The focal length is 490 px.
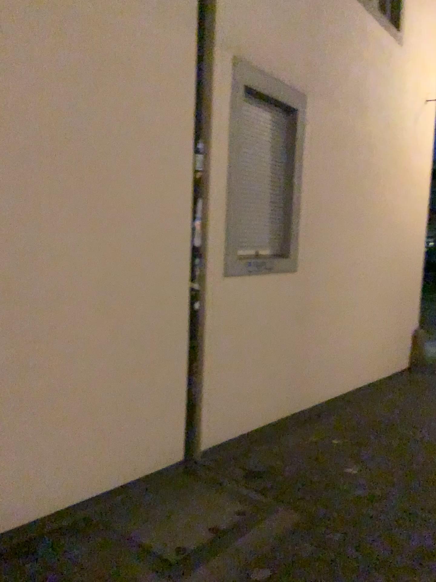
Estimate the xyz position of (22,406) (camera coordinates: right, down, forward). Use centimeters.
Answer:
(-94, 59, 237)

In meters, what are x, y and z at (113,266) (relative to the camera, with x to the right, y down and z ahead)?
(-0.59, -0.11, 2.76)

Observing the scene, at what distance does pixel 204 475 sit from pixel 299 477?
670mm

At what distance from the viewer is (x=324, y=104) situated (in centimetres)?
474

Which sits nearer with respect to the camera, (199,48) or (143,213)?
(143,213)

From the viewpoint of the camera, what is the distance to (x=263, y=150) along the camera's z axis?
13.2 feet

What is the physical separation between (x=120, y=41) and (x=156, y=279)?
1366 mm

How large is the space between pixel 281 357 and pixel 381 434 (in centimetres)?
116

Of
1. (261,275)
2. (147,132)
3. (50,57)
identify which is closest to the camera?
(50,57)

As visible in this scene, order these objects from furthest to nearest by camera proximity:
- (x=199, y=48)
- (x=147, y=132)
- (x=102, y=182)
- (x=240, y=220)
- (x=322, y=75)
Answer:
1. (x=322, y=75)
2. (x=240, y=220)
3. (x=199, y=48)
4. (x=147, y=132)
5. (x=102, y=182)

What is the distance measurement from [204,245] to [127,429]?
132 centimetres

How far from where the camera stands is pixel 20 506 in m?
2.43

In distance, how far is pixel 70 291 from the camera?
254cm

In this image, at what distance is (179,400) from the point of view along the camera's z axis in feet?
11.1

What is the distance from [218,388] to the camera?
3.71 metres

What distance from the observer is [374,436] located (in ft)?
14.4

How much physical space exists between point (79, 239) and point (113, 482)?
148cm

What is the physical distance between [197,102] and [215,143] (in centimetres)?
31

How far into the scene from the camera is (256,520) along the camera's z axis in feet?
9.19

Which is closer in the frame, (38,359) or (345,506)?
(38,359)

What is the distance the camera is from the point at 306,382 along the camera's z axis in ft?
16.3

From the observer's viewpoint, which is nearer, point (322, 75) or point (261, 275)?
point (261, 275)

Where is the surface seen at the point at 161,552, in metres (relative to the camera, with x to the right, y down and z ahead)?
(-0.28, 1.34, 2.44)
